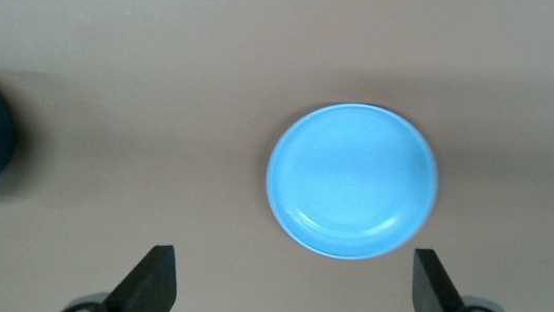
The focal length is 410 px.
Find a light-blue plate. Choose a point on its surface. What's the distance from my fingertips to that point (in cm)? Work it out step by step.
Where the fingertips would meet: at (297, 255), depth ≈ 16.4 cm
Light-blue plate: at (353, 175), depth ≈ 49.5 cm
Forward = object depth − fingertip depth = 49.5 − 16.4 = 33.1 cm
Right of the fingertips ≈ 4.7 cm
Down from the fingertips ≈ 2.2 cm
Distance = √(forward² + right² + down²) = √(33.1² + 4.7² + 2.2²) = 33.5 cm
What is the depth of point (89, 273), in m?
0.542
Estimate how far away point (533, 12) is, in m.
0.453
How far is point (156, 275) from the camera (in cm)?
13.3
